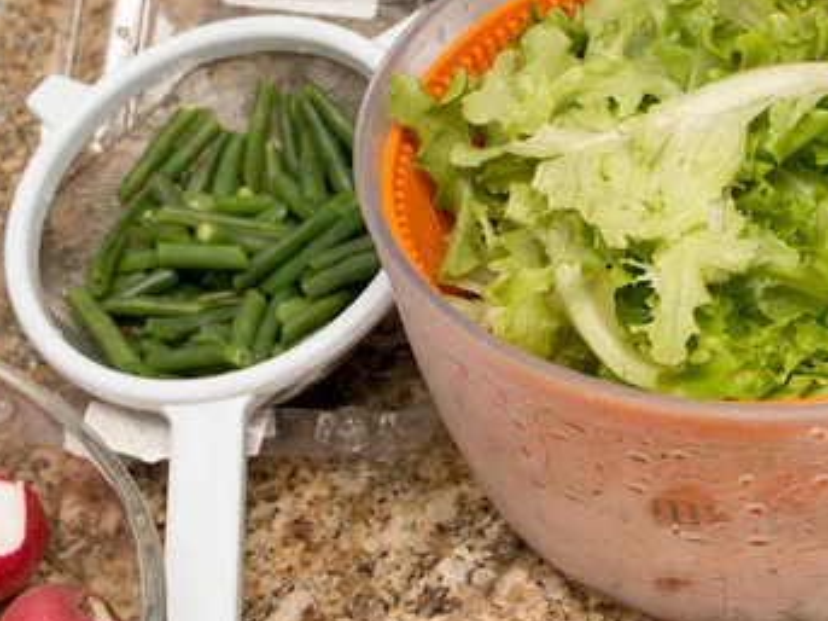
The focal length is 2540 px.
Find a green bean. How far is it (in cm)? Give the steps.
Location: (220, 221)
Endpoints: (153, 213), (293, 228)
Apparent span = sqrt((293 - 153)**2 + (228 - 213)**2) = 141 px
Real span ~ 4.6 cm
Distance from the camera = focal length * real span / apparent span = 2540 * 4.6 / 141 = 82.9 cm
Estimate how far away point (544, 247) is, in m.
0.707
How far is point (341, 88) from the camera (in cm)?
87.8
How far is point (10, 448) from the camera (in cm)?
76.5
